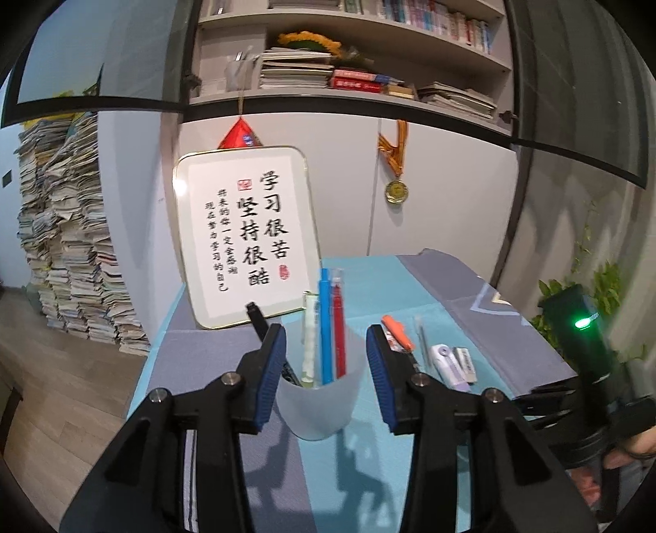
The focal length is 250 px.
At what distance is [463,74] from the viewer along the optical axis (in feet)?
2.229

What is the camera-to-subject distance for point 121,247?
0.545m

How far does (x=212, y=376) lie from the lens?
240 mm

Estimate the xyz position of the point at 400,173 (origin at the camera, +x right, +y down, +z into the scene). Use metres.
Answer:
(0.187, -0.247, 0.608)

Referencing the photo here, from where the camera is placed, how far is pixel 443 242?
74.6 centimetres

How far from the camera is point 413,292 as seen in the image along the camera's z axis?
41.1 centimetres

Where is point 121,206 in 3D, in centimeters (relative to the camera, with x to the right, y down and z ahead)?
(-56.2, -16.5, 49.1)

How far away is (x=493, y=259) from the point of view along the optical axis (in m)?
0.815

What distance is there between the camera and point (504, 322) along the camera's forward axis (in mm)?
337

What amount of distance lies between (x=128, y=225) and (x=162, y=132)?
0.878ft

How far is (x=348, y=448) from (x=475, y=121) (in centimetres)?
85.4

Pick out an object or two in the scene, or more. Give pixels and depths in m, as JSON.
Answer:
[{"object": "blue pen", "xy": [326, 328], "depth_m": 0.195}, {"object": "pale patterned pen", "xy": [310, 340], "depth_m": 0.195}, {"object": "frosted translucent plastic cup", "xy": [316, 404], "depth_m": 0.155}, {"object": "black marker", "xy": [257, 318], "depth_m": 0.161}, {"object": "gold-framed calligraphy board", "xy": [246, 234], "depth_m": 0.321}]

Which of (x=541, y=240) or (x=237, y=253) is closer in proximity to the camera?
(x=237, y=253)

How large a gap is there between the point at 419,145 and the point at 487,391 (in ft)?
2.208

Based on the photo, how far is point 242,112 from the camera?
0.513 meters

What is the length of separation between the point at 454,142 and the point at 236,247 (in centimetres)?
64.9

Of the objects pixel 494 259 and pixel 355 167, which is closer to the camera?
pixel 355 167

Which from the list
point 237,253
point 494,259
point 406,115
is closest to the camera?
point 237,253
